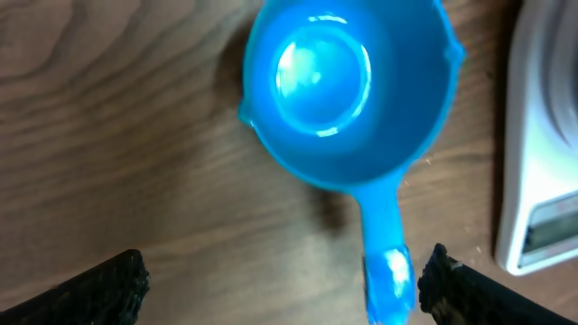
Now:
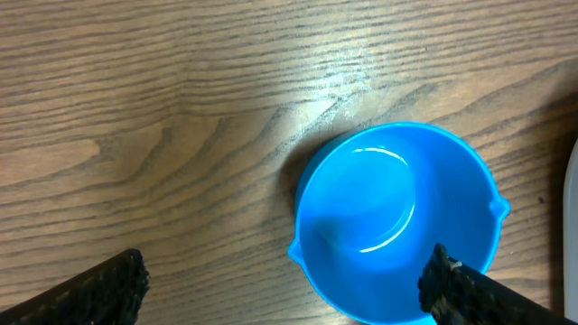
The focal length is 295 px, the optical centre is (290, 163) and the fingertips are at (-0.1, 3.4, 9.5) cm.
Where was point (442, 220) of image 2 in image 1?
[400, 88]
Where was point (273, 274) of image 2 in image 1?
[230, 170]
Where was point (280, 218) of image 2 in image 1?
[230, 108]
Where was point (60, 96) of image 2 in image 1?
out of view
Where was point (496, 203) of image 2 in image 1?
[450, 48]
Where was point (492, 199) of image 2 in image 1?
[447, 44]
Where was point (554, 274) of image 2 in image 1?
[496, 149]
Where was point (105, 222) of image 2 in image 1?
[19, 127]
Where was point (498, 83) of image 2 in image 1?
out of view
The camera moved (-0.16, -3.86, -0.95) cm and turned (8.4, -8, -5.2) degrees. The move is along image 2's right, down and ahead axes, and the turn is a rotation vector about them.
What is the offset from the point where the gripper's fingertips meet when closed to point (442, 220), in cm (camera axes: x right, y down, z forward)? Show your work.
Match in image 1: (400, 88)
Lens distortion: small
Corrected for the turn = (400, 88) rotated by (-8.4, 8, 5.2) degrees = (451, 142)
Parallax in y = 142 - 220 = -78 px
Pixels from centre = 142 - 163 = -21 px
Depth = (focal length * move down - pixels from centre * move ahead) / parallax = (295 * (-3.86) - (-21) * (-0.95)) / (-78) = (-1138.7 - 19.95) / (-78) = -1158.65 / (-78) = 14.9 cm
Right of the camera = (x - centre x) * depth / focal length = (442 - 290) * 14.9 / 295 = 7.7 cm
Down from the camera = (y - centre y) * depth / focal length = (220 - 163) * 14.9 / 295 = 2.9 cm
From the fingertips = (right, down, depth) - fingertips = (7.7, 2.9, 14.9) - (-0.1, 3.4, 9.5) = (7.8, -0.5, 5.4) cm
Would the fingertips close on that exact spot? no
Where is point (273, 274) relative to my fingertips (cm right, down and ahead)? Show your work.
Match in image 1: (230, 170)
Lens distortion: small
Corrected for the turn = (230, 170) rotated by (-8.4, 8, 5.2) degrees = (269, 210)
Parallax in y = 210 - 274 = -64 px
Pixels from centre = 210 - 163 = 47 px
Depth = (focal length * move down - pixels from centre * move ahead) / parallax = (295 * (-3.86) - 47 * (-0.95)) / (-64) = (-1138.7 - (-44.65)) / (-64) = -1094.05 / (-64) = 17.1 cm
Right of the camera = (x - centre x) * depth / focal length = (273 - 290) * 17.1 / 295 = -1.0 cm
Down from the camera = (y - centre y) * depth / focal length = (274 - 163) * 17.1 / 295 = 6.4 cm
From the fingertips = (right, down, depth) - fingertips = (-1.0, 6.4, 17.1) - (-0.1, 3.4, 9.5) = (-0.9, 3.0, 7.6) cm
Would the fingertips close on that exact spot? no
